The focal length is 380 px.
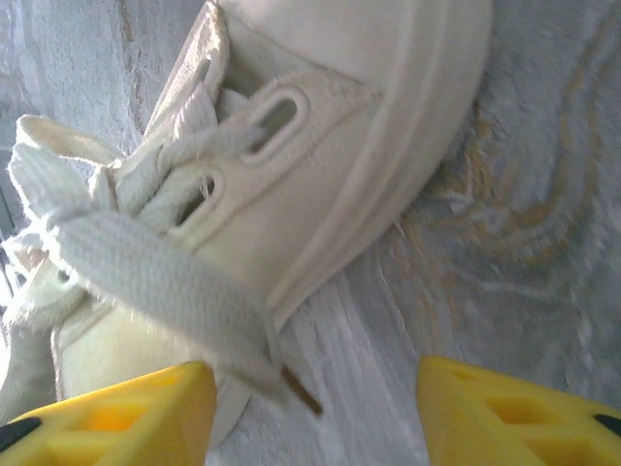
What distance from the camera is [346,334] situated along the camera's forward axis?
0.492 ft

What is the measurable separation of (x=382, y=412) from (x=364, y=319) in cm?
3.5

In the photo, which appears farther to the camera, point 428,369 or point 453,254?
point 453,254

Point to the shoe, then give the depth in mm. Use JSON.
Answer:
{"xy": [330, 156], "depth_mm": 98}

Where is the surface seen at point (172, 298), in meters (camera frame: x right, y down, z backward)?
(-0.031, 0.014, -0.084)

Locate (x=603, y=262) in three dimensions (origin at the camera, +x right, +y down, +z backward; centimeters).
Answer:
(8.3, 0.8, -10.7)

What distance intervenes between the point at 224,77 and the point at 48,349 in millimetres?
120

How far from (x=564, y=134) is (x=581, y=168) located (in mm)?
11

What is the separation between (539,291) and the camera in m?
0.12

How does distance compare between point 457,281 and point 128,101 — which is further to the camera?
point 128,101

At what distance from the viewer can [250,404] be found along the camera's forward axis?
0.582ft

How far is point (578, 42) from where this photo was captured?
10.8 cm

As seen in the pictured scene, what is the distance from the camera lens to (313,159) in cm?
9.9

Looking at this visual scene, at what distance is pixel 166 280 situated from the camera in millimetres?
86

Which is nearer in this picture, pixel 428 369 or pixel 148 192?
pixel 428 369

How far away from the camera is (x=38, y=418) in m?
0.07

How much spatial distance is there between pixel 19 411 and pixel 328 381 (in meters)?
0.12

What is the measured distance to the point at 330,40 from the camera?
92mm
